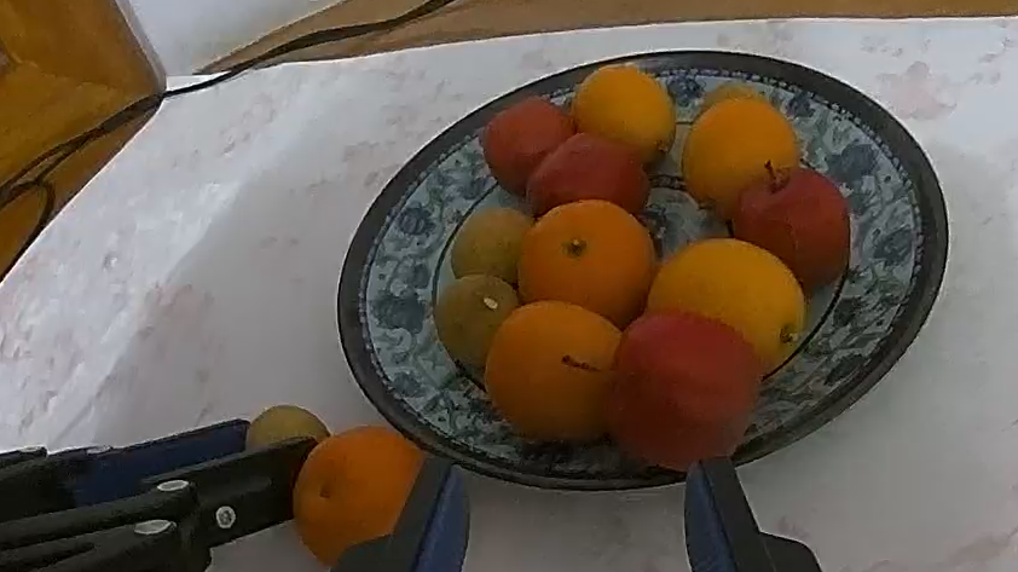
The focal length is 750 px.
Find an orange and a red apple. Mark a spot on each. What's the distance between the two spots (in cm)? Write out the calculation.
Orange: pixel (730, 279), depth ≈ 16.3 cm
Red apple: pixel (791, 214), depth ≈ 17.6 cm
Offset across the image ≈ 2.4 cm
Depth offset = 17.6 - 16.3 = 1.3 cm
Total distance = √(offset across the image² + depth offset²) = √(2.4² + 1.3²) = 2.7 cm
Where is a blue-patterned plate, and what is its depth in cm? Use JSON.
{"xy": [865, 318], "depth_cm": 17.6}
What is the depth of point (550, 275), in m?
0.180
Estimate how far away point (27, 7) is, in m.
0.379
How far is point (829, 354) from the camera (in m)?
0.172
